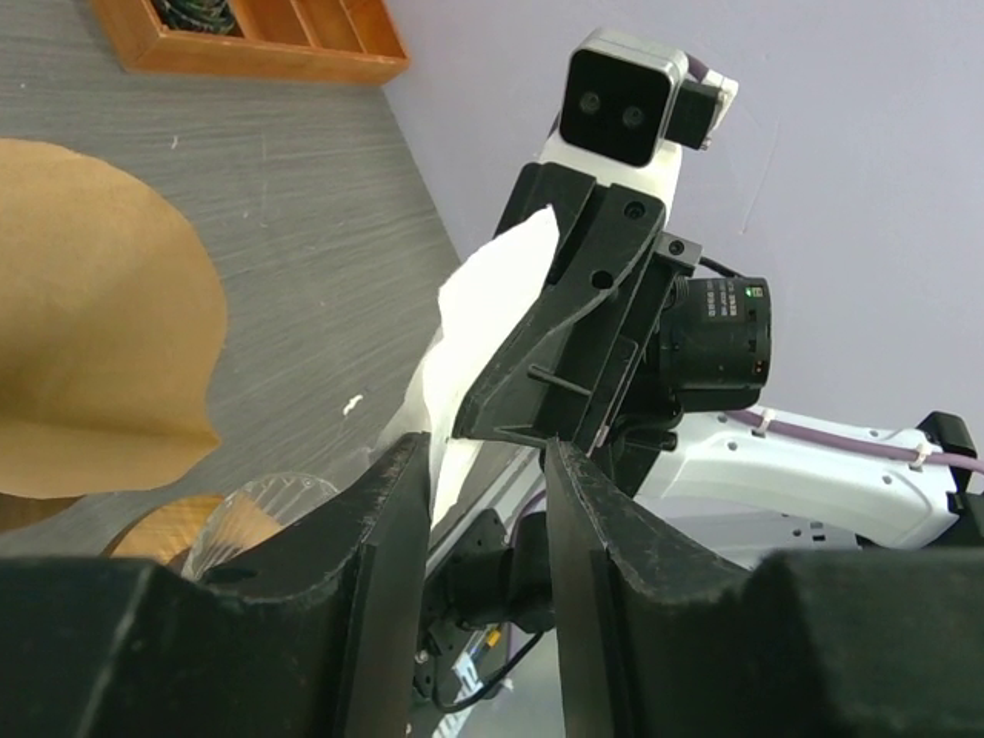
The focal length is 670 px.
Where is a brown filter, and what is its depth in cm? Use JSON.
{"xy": [53, 291], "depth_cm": 22.3}
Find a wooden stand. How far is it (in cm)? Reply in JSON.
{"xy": [306, 39], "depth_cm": 60.5}
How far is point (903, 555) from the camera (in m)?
0.035
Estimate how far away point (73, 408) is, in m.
0.230
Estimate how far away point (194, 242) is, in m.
0.226
